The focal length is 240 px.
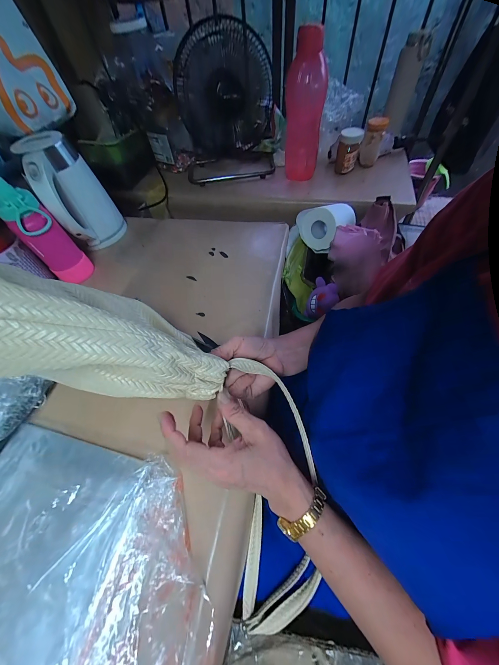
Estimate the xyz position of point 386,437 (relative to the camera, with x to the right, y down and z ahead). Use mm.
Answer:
(116, 88, 203)

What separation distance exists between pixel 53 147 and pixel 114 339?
1.806 ft

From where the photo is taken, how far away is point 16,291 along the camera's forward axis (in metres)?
0.185

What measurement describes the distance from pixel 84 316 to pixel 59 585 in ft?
1.035

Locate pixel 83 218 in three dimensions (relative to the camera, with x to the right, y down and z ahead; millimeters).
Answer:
(-386, -264, 558)

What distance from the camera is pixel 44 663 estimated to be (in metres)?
0.241

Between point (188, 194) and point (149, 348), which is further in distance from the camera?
point (188, 194)

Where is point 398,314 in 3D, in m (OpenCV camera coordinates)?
(0.148, -0.018, 0.239)

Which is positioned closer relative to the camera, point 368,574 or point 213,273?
point 368,574

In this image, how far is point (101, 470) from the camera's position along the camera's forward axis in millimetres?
334

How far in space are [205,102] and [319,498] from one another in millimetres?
970

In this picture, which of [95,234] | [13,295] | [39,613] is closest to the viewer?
[13,295]

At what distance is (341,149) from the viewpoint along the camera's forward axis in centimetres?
73.8

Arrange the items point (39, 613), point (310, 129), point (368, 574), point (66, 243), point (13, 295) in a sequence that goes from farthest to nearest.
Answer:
point (310, 129) → point (66, 243) → point (39, 613) → point (368, 574) → point (13, 295)

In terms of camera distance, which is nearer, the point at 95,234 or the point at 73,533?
the point at 73,533

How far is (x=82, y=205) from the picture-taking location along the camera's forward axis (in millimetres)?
553

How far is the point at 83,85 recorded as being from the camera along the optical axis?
0.697 m

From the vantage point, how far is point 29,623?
262 mm

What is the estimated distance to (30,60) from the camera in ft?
1.782

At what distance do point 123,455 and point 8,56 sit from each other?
33.56 inches

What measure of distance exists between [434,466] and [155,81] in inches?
42.17

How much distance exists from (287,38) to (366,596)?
162.3cm

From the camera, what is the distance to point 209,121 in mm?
776
